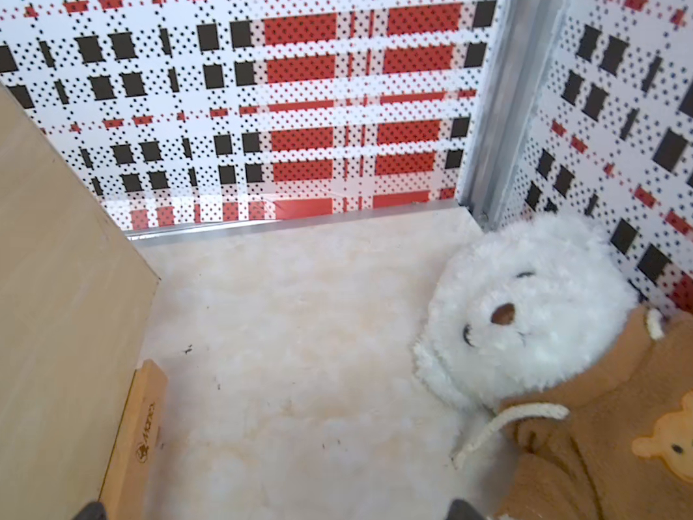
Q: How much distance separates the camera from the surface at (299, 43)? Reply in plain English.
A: The surface at (299, 43) has a depth from the camera of 16.8 inches.
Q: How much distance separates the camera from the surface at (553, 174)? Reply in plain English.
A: The surface at (553, 174) has a depth from the camera of 18.3 inches.
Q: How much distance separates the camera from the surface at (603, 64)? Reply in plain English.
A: The surface at (603, 64) has a depth from the camera of 15.6 inches.
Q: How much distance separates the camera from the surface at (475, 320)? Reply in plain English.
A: The surface at (475, 320) has a depth from the camera of 11.1 inches.
